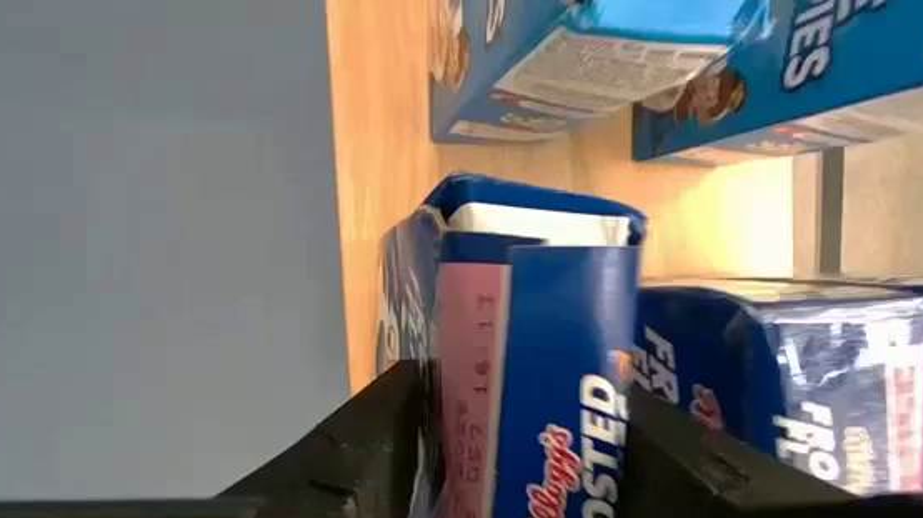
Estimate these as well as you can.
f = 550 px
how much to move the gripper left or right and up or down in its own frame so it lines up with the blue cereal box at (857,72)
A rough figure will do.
It's 8 centimetres right and 6 centimetres up.

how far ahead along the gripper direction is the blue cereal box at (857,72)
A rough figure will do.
Looks like 4 centimetres.

